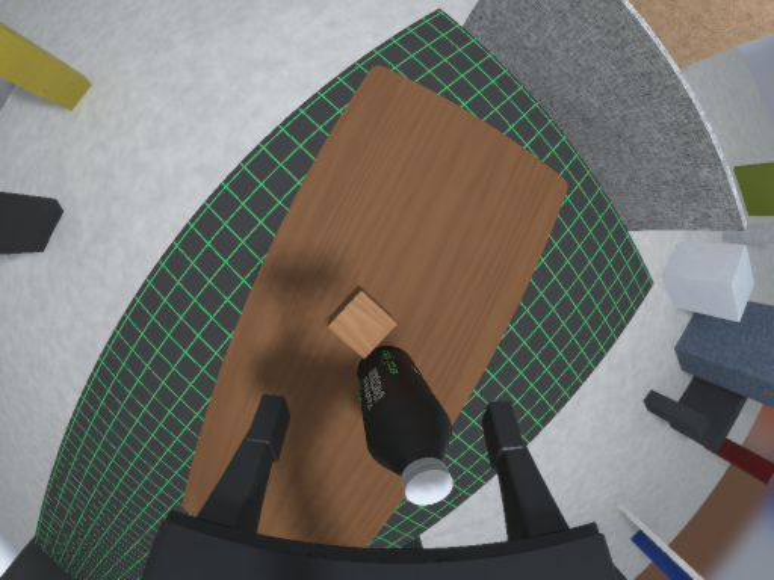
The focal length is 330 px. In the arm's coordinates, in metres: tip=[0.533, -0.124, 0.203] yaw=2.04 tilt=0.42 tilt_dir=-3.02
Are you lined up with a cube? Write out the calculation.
Cube: at (362, 322)
Spot straight below the gripper: (360, 319)
Gap right in the image ≈ 0.002 m
Gap up in the image ≈ -0.003 m
Image right, in the arm's axes = (cos(yaw), sin(yaw)) = (cos(2.04), sin(2.04)) = (-0.452, 0.892)
Image up, in the arm's axes = (-sin(yaw), cos(yaw)) = (-0.892, -0.452)
Move = gap right * image right + gap up * image up = 0.002 * (-0.452, 0.892) + (-0.003) * (-0.892, -0.452) = (0.002, 0.003) m
Goal = tip + move = (0.533, -0.124) + (0.002, 0.003) = (0.535, -0.121) m
Distance to move = sqrt(0.002^2 + 0.003^2) = 0.004 m
Lined up (within 0.02 m)? 0.004 < 0.02, so yes
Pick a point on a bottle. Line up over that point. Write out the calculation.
Bottle: at (404, 423)
Spot straight below the gripper: (360, 319)
Gap right in the image ≈ 0.024 m
Gap up in the image ≈ -0.050 m
Image right, in the arm's axes = (cos(yaw), sin(yaw)) = (cos(2.04), sin(2.04)) = (-0.452, 0.892)
Image up, in the arm's axes = (-sin(yaw), cos(yaw)) = (-0.892, -0.452)
Move = gap right * image right + gap up * image up = 0.024 * (-0.452, 0.892) + (-0.050) * (-0.892, -0.452) = (0.034, 0.044) m
Goal = tip + move = (0.533, -0.124) + (0.034, 0.044) = (0.567, -0.080) m
Distance to move = sqrt(0.034^2 + 0.044^2) = 0.056 m
Lined up to begin with (within 0.02 m)? 0.056 >= 0.02, so no
